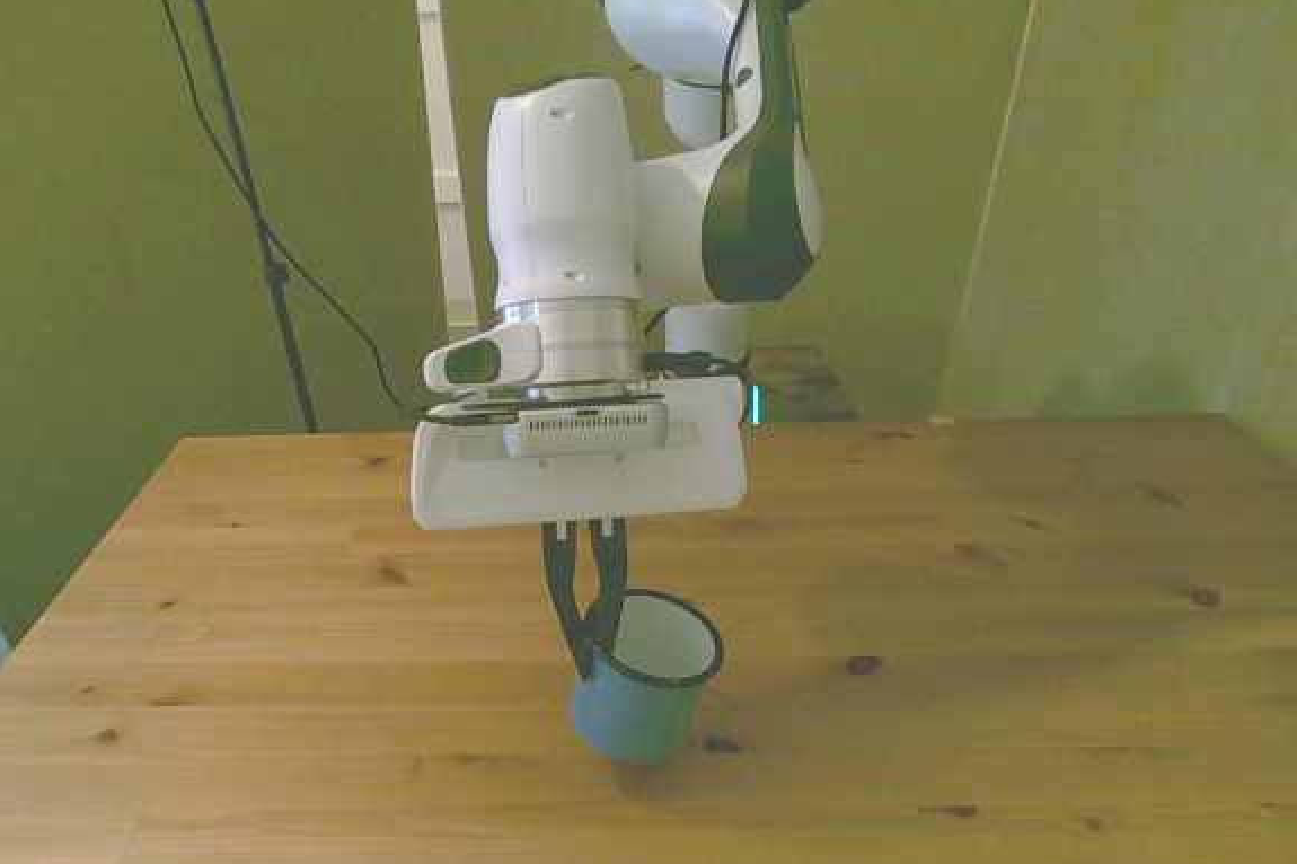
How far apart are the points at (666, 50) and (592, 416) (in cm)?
32.1
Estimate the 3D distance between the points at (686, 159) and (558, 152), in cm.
10.8
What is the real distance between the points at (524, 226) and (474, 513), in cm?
16.3
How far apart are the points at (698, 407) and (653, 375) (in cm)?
3.4
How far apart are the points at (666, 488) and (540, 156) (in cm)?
19.8
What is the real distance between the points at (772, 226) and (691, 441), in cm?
13.1
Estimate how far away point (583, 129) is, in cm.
48.0
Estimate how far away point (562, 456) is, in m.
0.519
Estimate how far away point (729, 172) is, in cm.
52.0
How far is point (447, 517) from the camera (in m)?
0.515
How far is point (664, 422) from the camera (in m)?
0.526
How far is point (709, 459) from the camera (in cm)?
52.9
